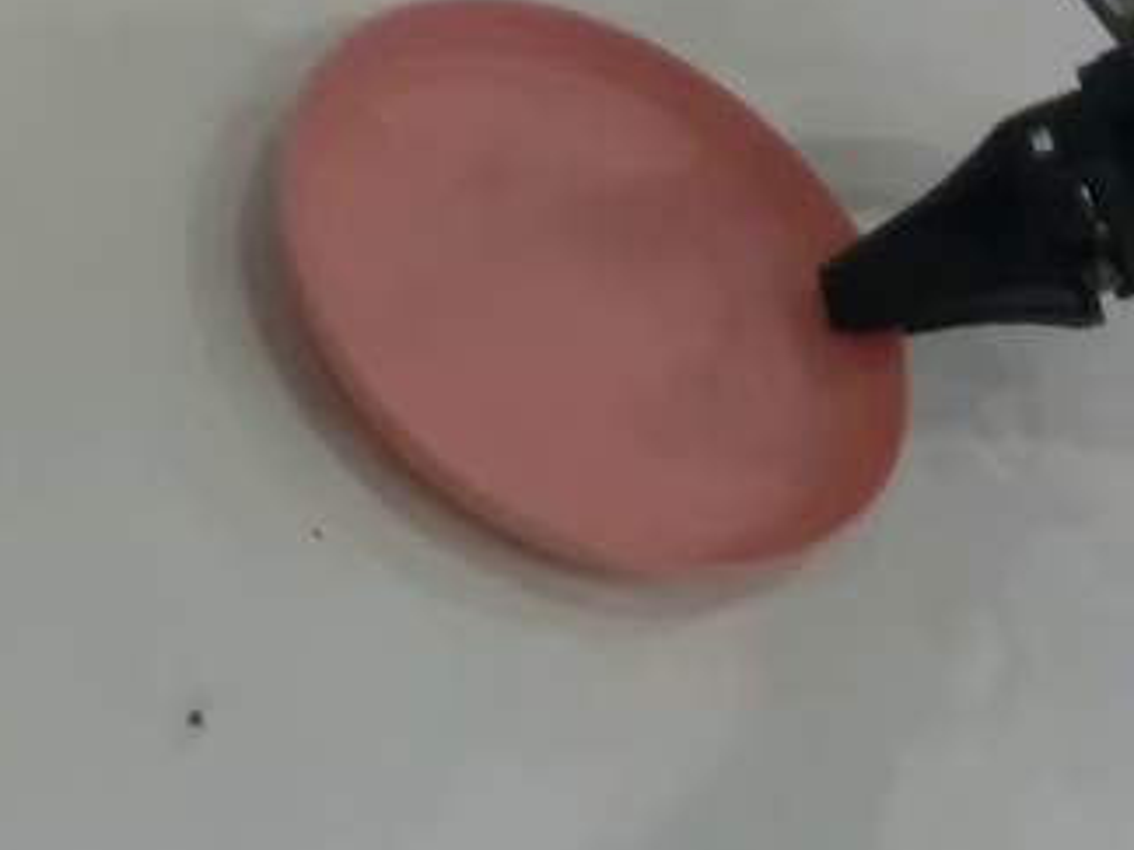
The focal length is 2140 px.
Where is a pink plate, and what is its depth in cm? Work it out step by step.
Position in the image: (554, 246)
Edge pixels: (339, 48), (824, 533)
Size in the image = sqrt((824 - 339)**2 + (533 - 48)**2) = 686 px
Real size ~ 18.5 cm
Depth = focal length * real size / size in the image = 2140 * 18.5 / 686 = 57.7 cm
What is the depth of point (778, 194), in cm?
65.1
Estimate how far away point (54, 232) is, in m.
0.53
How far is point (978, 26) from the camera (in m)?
0.78
